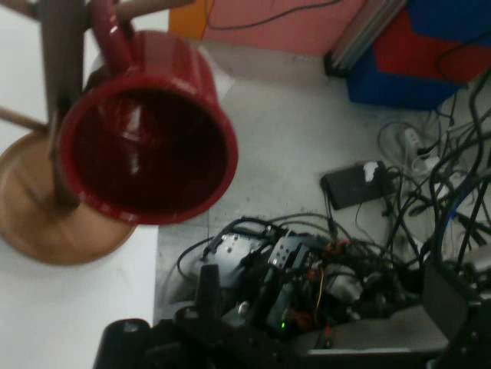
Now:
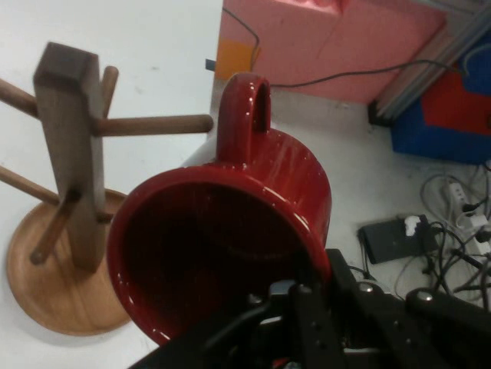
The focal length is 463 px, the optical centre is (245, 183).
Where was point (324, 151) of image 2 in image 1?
[284, 105]
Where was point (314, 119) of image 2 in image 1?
[272, 73]
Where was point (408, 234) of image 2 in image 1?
[367, 179]
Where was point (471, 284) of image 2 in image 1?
[428, 221]
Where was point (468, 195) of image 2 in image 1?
[422, 140]
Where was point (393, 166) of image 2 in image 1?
[351, 116]
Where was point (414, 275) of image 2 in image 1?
[374, 218]
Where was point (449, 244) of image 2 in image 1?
[406, 187]
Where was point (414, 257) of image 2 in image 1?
[374, 201]
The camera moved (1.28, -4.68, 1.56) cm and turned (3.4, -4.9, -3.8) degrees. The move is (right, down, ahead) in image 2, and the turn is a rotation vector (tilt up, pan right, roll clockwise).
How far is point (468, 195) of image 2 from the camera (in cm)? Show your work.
In image 1: (422, 140)
Lens distortion: small
Corrected for the turn = (422, 140) rotated by (-3.4, 4.9, 3.8) degrees = (470, 180)
Disparity in y = 180 - 195 = -15 px
Pixels from centre = 180 - 183 = -3 px
Depth = (focal length * move down - pixels from centre * move ahead) / disparity = (463 * (-4.68) - (-3) * 1.56) / (-15) = (-2166.84 - (-4.68)) / (-15) = -2162.16 / (-15) = 144.1 cm
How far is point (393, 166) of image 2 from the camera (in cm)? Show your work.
In image 1: (351, 116)
Lens distortion: small
Corrected for the turn = (351, 116) rotated by (-3.4, 4.9, 3.8) degrees = (396, 151)
Disparity in y = 151 - 166 = -15 px
Pixels from centre = 151 - 183 = -32 px
Depth = (focal length * move down - pixels from centre * move ahead) / disparity = (463 * (-4.68) - (-32) * 1.56) / (-15) = (-2166.84 - (-49.92)) / (-15) = -2116.92 / (-15) = 141.1 cm
